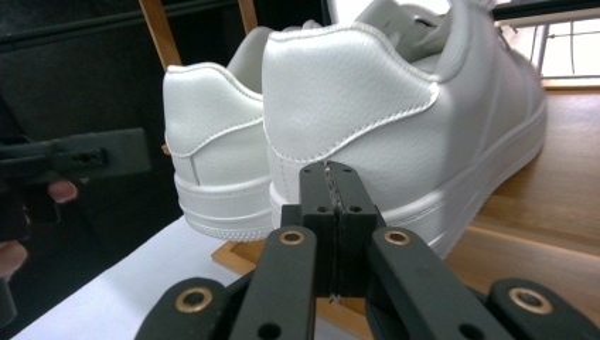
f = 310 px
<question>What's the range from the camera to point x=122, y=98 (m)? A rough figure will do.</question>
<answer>Its depth is about 1.16 m.</answer>
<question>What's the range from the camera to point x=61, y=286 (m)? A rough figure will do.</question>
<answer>Its depth is about 1.18 m.</answer>
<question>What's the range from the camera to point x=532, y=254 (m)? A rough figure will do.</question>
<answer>Its depth is about 0.35 m.</answer>
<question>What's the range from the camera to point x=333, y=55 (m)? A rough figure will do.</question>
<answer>Its depth is about 0.10 m.</answer>
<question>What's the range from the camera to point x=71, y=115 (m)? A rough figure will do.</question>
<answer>Its depth is about 1.07 m.</answer>
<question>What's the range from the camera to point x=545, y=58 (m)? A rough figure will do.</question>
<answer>Its depth is about 1.42 m.</answer>
